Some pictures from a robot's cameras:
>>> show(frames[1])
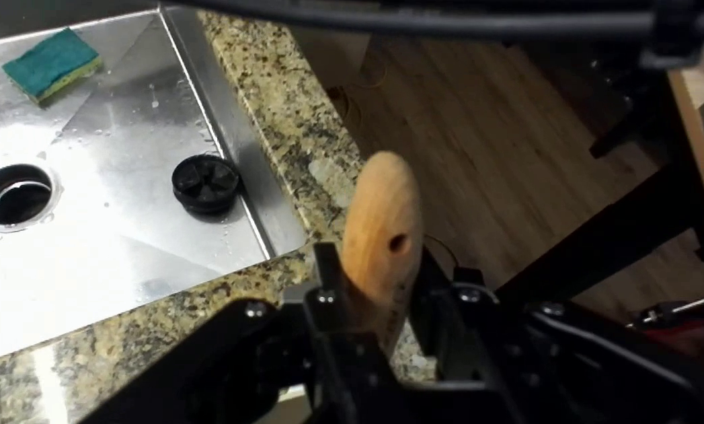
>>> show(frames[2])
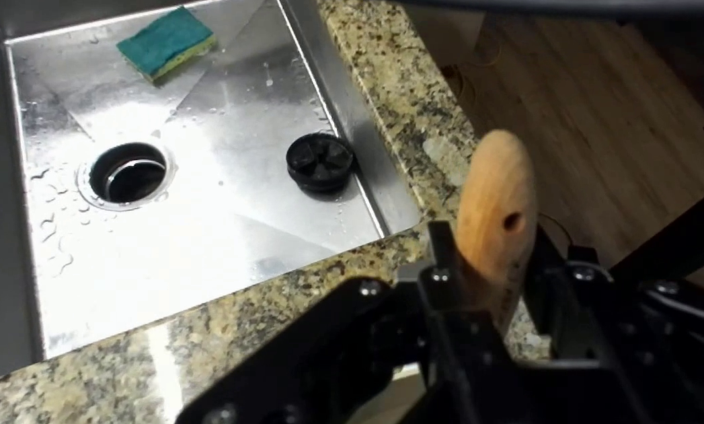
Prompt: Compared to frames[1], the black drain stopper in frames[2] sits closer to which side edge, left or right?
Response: right

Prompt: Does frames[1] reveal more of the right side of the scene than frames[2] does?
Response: yes

